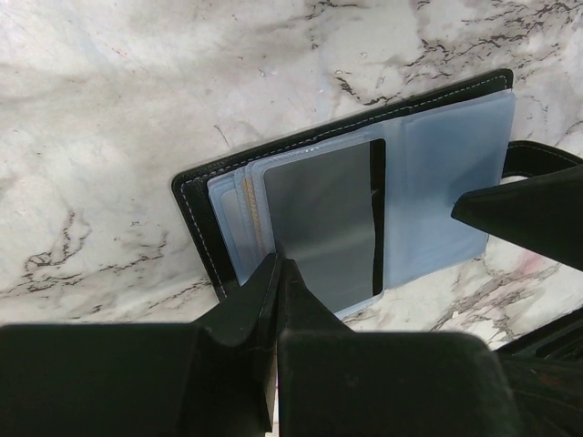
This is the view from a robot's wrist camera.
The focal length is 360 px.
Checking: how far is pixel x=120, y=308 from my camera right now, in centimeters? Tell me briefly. The distance from the camera to pixel x=120, y=308 is 14.6 cm.
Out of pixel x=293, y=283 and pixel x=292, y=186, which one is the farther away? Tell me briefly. Out of pixel x=293, y=283 and pixel x=292, y=186, the one further from the camera is pixel x=292, y=186.
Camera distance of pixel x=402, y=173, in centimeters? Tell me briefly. Relative to the camera, pixel x=402, y=173 sits at a depth of 16.1 cm.
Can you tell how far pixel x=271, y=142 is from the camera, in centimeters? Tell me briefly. In this image, the depth of pixel x=271, y=142 is roughly 13.8 cm.
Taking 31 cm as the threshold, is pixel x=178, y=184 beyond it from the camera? no
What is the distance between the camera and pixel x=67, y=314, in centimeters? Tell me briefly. Pixel x=67, y=314 has a depth from the camera of 13.9 cm.
